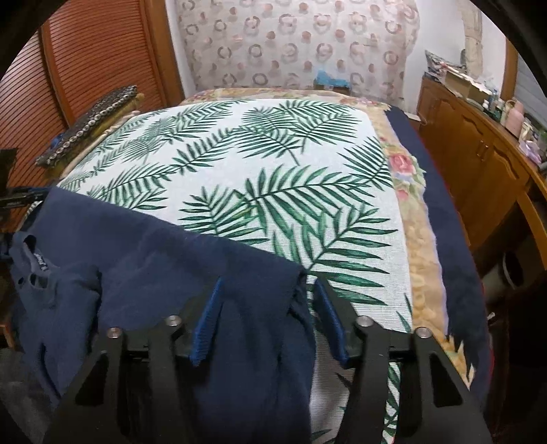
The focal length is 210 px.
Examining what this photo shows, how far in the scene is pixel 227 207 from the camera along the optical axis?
0.574 ft

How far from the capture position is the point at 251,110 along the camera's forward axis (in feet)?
1.02

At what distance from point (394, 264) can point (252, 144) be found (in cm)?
19.6

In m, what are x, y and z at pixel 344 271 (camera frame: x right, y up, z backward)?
(0.051, -0.029, -0.130)

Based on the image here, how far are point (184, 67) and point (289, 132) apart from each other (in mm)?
2402

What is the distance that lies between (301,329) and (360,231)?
88 mm

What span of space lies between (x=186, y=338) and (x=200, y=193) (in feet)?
0.48

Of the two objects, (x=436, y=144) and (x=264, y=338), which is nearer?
(x=264, y=338)

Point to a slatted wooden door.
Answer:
(85, 68)

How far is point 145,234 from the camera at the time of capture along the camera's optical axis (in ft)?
0.45

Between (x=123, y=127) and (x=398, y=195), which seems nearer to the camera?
(x=123, y=127)

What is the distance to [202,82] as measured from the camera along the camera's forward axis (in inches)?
72.95

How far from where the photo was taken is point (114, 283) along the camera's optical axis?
0.392 ft

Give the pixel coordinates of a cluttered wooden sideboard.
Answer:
[478, 153]

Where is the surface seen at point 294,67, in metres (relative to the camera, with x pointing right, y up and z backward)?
(0.254, 1.504, -1.560)

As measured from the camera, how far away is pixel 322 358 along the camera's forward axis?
0.310ft

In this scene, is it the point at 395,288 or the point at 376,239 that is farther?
the point at 376,239

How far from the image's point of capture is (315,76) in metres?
1.58

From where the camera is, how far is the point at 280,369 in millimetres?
85
